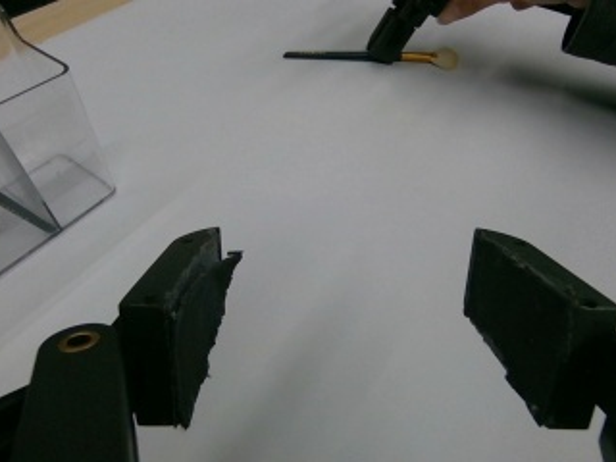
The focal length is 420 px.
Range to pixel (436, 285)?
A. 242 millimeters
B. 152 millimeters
A.
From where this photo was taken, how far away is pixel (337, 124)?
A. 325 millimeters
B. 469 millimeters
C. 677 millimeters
A.
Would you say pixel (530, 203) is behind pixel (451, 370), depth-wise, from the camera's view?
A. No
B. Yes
B.
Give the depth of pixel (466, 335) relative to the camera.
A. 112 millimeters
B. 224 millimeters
B.
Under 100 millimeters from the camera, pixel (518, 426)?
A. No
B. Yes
A.
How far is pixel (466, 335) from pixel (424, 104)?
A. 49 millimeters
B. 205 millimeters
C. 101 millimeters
B.
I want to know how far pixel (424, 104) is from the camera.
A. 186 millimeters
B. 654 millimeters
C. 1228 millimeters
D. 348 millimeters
D.
